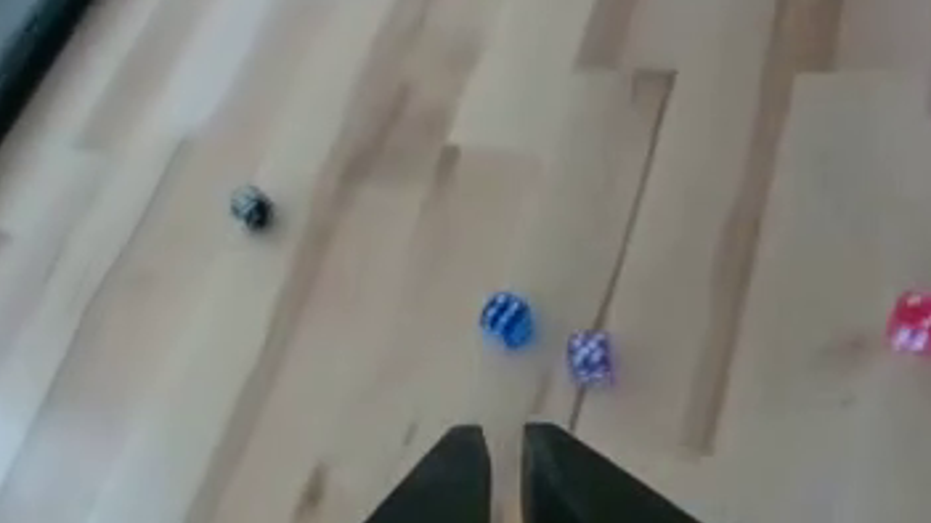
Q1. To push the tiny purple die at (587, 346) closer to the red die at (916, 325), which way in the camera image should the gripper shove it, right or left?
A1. Right

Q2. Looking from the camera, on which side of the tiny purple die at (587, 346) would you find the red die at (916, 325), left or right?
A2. Right

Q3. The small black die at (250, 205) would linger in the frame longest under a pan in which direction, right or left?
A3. Left

